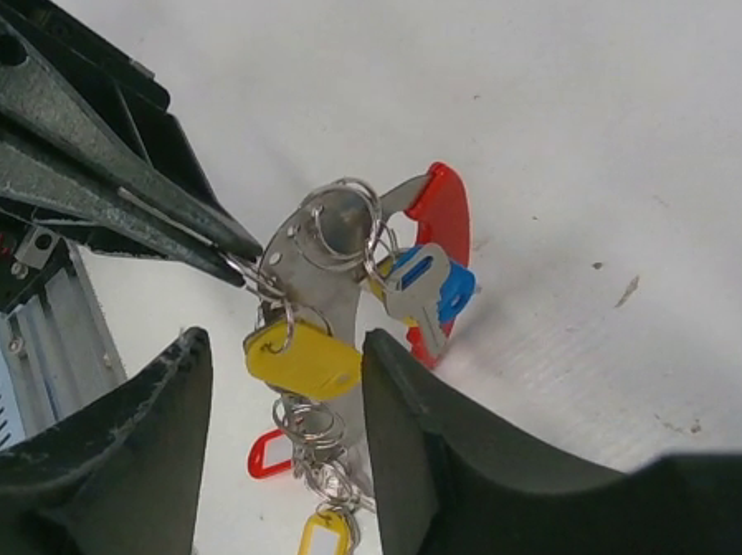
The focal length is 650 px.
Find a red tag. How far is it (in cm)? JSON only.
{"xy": [270, 458], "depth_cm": 31.5}
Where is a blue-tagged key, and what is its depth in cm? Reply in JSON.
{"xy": [458, 289], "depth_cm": 20.7}
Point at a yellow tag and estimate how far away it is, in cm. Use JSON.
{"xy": [326, 534], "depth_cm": 28.7}
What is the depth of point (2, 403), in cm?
44.2
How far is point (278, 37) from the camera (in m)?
0.427
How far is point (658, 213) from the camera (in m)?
0.263
